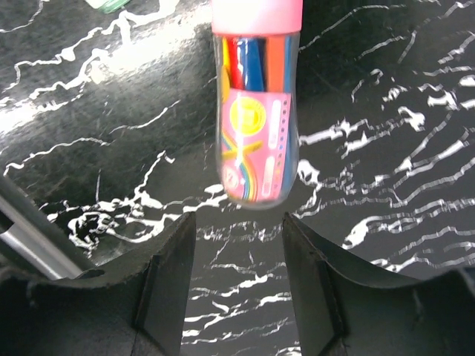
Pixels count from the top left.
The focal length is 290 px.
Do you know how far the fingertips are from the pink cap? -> 93 mm
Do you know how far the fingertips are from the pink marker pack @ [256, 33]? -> 88 mm
